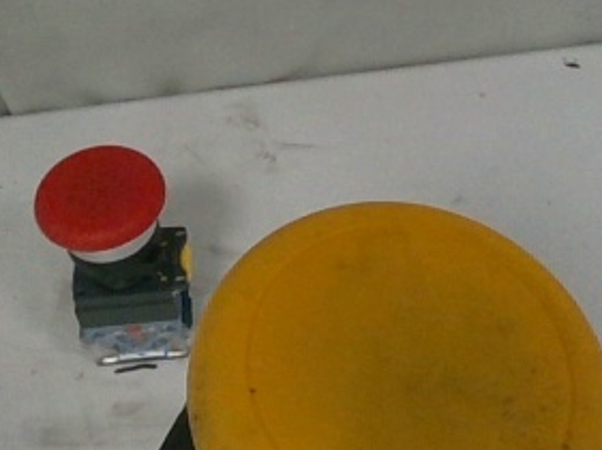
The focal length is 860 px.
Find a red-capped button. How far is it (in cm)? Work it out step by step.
Pixel: (99, 198)
Edges: (35, 199), (163, 199)
Span in the image = 163 - 35 = 128 px
Actual span ≈ 3.7 cm
Distance from the camera = focal length × actual span / span in the image = 860 × 3.7 / 128 = 24.9 cm
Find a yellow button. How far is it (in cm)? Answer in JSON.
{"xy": [403, 401], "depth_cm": 6.9}
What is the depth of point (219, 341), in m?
0.074
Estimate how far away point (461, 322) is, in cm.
7.3
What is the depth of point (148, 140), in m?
0.358
